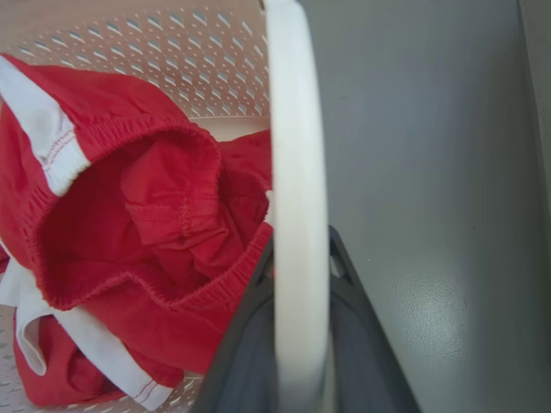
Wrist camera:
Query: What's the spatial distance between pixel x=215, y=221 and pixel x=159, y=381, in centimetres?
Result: 9.7 cm
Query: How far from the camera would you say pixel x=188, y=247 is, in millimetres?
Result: 147 mm
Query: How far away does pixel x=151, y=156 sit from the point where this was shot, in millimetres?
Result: 140 mm
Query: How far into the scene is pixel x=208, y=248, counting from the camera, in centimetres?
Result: 14.7 cm
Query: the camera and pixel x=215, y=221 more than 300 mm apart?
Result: no
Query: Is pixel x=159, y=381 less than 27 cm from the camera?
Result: yes
